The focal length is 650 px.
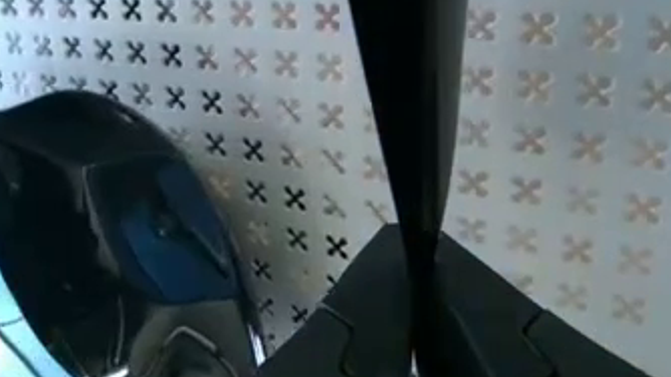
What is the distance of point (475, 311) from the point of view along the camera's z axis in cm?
7.5

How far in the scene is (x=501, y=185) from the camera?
0.134 metres

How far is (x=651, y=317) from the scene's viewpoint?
130mm

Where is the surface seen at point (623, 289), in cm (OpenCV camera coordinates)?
(5.8, 2.0, 13.0)

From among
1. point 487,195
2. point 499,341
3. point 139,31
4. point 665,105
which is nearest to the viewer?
point 499,341

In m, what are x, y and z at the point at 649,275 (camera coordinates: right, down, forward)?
(0.062, 0.017, 0.127)

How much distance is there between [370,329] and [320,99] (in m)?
0.084

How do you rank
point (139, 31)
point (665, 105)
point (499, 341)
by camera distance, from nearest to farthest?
point (499, 341) < point (665, 105) < point (139, 31)

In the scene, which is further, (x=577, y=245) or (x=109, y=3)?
(x=109, y=3)

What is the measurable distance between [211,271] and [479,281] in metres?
0.100

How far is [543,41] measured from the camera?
11.9cm

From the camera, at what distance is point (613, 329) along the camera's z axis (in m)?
0.135

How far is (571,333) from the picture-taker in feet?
0.224

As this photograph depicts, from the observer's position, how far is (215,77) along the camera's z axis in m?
0.157

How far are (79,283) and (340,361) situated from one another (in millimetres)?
127

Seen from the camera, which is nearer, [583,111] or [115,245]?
[583,111]

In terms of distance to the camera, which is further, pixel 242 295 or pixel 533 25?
pixel 242 295

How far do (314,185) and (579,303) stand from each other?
0.212 ft

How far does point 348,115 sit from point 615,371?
0.092 meters

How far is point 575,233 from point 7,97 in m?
0.167

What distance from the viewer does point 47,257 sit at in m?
0.171

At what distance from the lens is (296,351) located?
0.066m

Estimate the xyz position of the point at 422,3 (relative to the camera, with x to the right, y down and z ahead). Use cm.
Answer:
(1.1, -2.2, 7.7)
